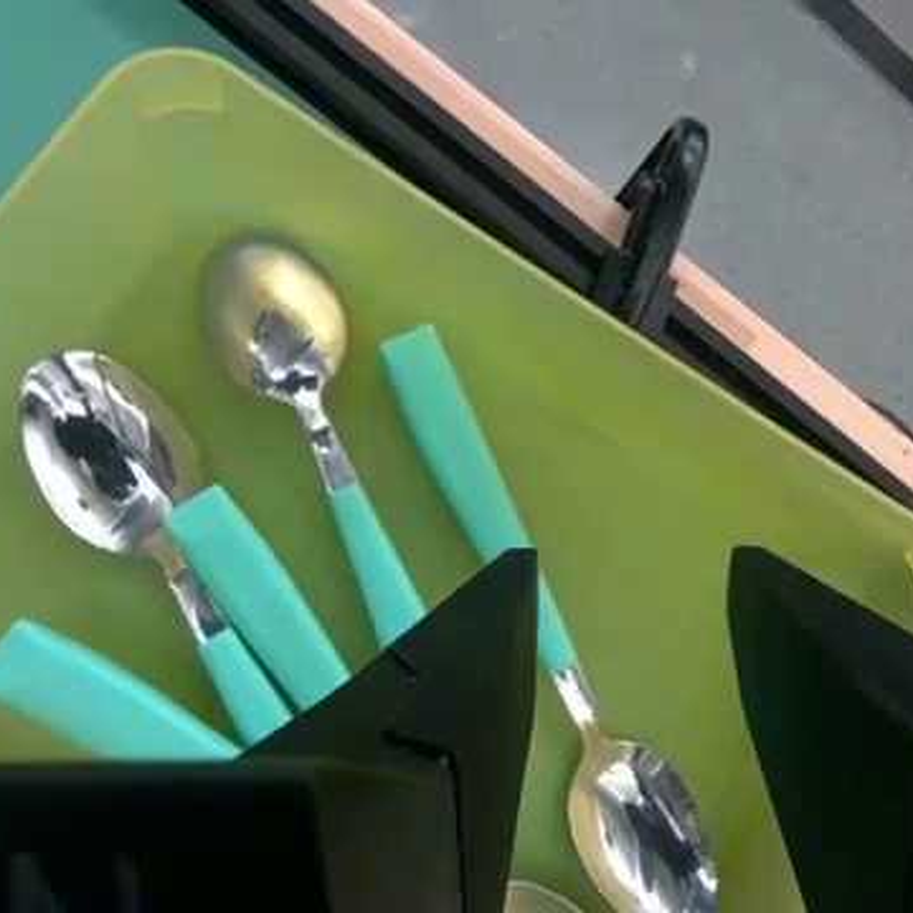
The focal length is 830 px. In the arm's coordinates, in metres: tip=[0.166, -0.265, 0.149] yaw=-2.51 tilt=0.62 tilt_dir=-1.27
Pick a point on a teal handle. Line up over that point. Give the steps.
Teal handle: pixel (422, 379)
Where the gripper would land: (497, 624)
Error right in the picture: about -0.026 m
Error up in the picture: about 0.067 m
Picture right, in the arm's axes = (cos(yaw), sin(yaw)) = (cos(-2.51), sin(-2.51)) = (-0.807, -0.590)
Picture up, in the arm's axes = (-sin(yaw), cos(yaw)) = (0.590, -0.807)
Move = error right * picture right + error up * picture up = -0.026 * (-0.807, -0.590) + 0.067 * (0.590, -0.807) = (0.061, -0.039) m
Target = tip + move = (0.166, -0.265) + (0.061, -0.039) = (0.227, -0.304) m
Distance to move = sqrt(0.061^2 + (-0.039)^2) = 0.072 m
Already lined up (within 0.02 m)? 0.072 >= 0.02, so no
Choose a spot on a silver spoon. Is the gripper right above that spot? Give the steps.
Silver spoon: pixel (112, 457)
Where the gripper would land: (497, 624)
Error right in the picture: about -0.102 m
Error up in the picture: about 0.039 m
Picture right, in the arm's axes = (cos(yaw), sin(yaw)) = (cos(-2.51), sin(-2.51)) = (-0.807, -0.590)
Picture up, in the arm's axes = (-sin(yaw), cos(yaw)) = (0.590, -0.807)
Move = error right * picture right + error up * picture up = -0.102 * (-0.807, -0.590) + 0.039 * (0.590, -0.807) = (0.105, 0.029) m
Target = tip + move = (0.166, -0.265) + (0.105, 0.029) = (0.271, -0.236) m
Distance to move = sqrt(0.105^2 + 0.029^2) = 0.109 m
Lined up (within 0.02 m)? 0.109 >= 0.02, so no
